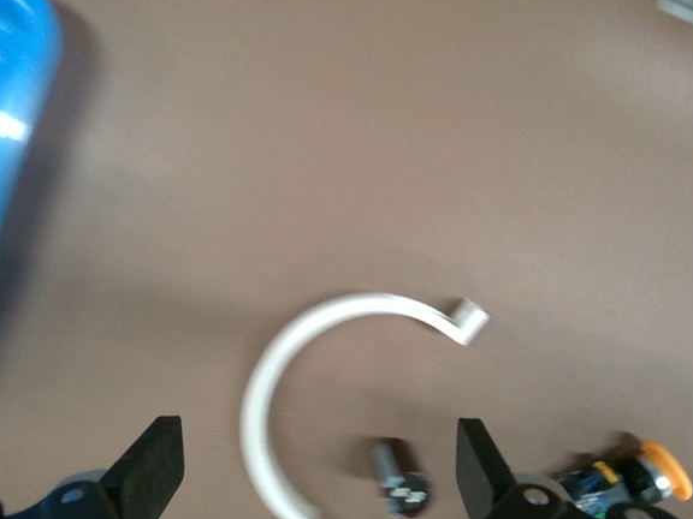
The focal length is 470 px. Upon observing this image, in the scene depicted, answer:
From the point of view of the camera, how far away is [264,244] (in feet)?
0.98

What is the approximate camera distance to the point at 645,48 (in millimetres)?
312

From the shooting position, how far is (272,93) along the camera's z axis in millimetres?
296

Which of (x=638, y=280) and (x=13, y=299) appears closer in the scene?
(x=13, y=299)

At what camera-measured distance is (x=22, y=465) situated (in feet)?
0.96

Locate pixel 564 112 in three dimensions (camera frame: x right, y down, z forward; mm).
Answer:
(145, -98, 310)

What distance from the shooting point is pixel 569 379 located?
1.040ft

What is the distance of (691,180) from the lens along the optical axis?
0.32 m

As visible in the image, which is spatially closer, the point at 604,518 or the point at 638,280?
the point at 604,518

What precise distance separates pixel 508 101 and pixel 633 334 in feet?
0.60

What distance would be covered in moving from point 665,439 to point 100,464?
0.39 meters

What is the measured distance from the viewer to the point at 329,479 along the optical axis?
1.007ft

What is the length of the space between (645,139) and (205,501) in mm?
382

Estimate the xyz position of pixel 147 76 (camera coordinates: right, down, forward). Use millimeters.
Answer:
(-123, -113, 289)

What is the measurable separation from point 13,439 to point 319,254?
0.742ft

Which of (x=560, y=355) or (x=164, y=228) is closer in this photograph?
(x=164, y=228)

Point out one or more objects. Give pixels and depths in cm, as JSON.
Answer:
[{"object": "capacitor", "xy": [398, 488], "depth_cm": 26.5}, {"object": "white curved clip", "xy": [270, 364], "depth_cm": 28.1}]

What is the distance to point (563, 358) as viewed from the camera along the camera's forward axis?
0.32 m
